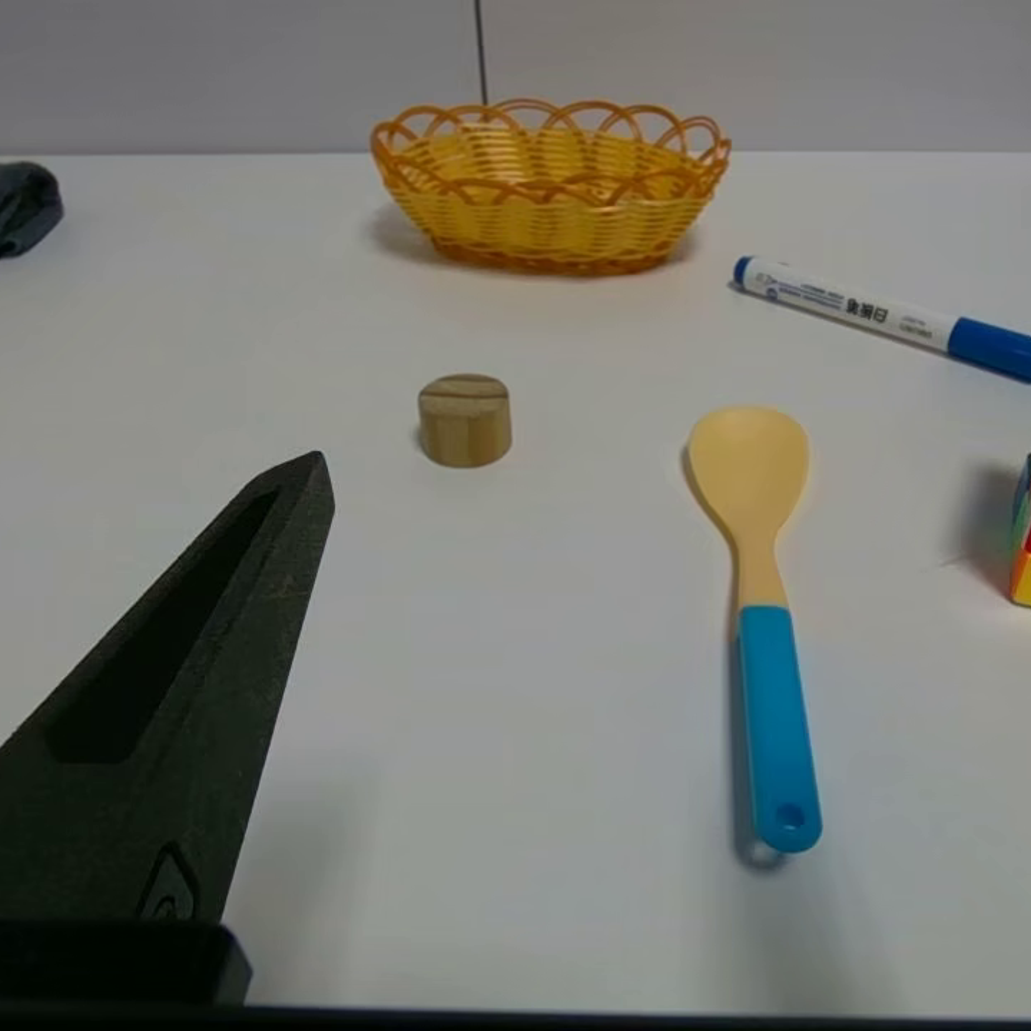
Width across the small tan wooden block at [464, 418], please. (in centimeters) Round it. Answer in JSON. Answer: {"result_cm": 3}
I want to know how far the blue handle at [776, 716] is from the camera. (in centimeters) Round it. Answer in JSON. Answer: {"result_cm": 22}
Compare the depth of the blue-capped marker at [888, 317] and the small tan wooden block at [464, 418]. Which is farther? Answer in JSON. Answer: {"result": "blue-capped marker"}
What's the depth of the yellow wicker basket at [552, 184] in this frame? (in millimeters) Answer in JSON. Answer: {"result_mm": 481}
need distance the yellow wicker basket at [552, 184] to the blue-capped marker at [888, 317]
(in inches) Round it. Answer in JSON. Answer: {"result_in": 8}
